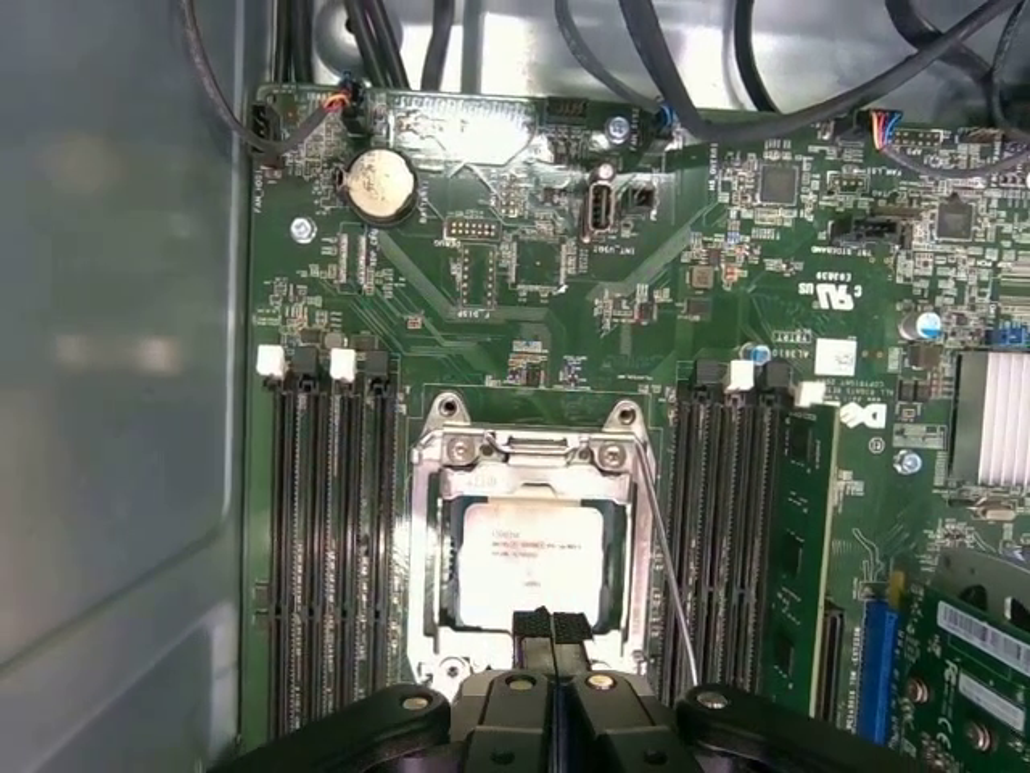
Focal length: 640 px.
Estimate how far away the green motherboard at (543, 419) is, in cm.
20.7
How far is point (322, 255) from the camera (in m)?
0.198
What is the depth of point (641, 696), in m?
0.109
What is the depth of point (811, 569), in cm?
18.0
